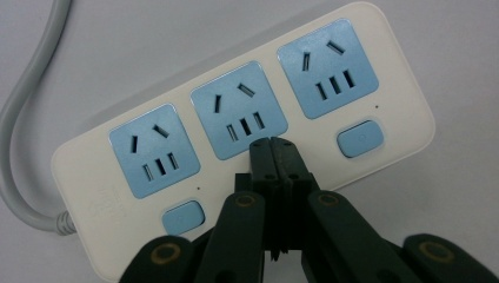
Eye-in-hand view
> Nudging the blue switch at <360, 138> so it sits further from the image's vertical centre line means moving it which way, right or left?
right
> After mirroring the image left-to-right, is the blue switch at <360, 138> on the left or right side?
left
